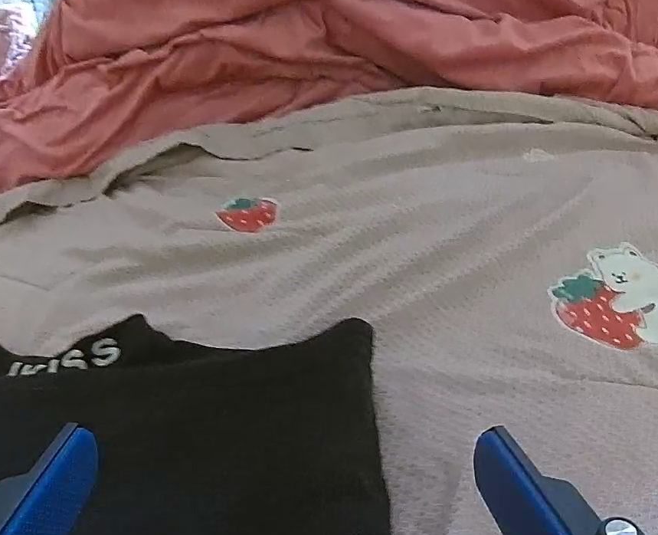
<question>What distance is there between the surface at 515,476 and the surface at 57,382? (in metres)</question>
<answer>Roughly 0.28m.</answer>
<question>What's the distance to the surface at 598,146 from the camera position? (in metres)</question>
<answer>0.42m or so.</answer>
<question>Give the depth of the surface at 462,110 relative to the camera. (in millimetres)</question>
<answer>I'd say 460mm.</answer>
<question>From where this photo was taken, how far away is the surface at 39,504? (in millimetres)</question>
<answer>Maybe 72mm.</answer>
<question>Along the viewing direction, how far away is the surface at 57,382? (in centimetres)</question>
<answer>I'd estimate 26cm.</answer>
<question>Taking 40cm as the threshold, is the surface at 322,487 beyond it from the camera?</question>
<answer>no</answer>
